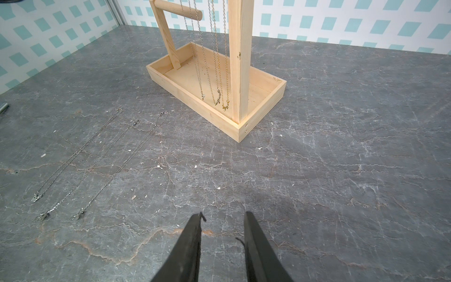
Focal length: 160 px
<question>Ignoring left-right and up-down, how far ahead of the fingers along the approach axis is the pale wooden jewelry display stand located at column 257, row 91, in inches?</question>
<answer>12.1in</answer>
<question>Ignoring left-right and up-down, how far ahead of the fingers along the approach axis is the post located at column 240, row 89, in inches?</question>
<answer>6.6in</answer>
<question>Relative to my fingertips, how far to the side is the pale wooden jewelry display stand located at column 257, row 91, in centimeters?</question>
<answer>7.9cm right</answer>
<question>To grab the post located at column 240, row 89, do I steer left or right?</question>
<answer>right</answer>
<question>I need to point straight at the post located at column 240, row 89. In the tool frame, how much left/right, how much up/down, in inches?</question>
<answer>1.0in right and 1.7in up</answer>
